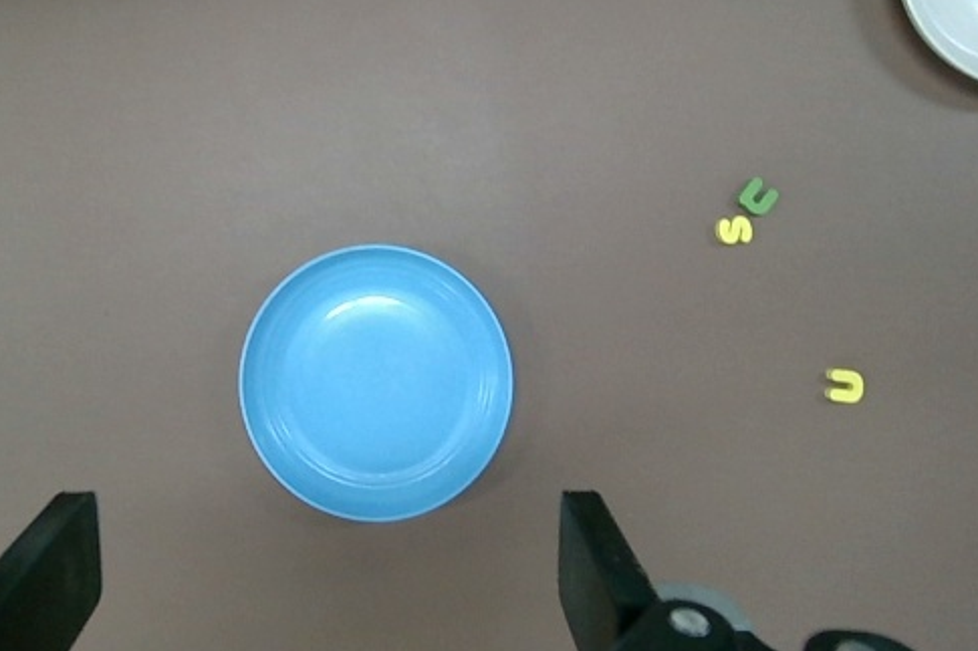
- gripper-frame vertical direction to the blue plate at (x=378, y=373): down
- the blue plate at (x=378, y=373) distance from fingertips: 42 cm
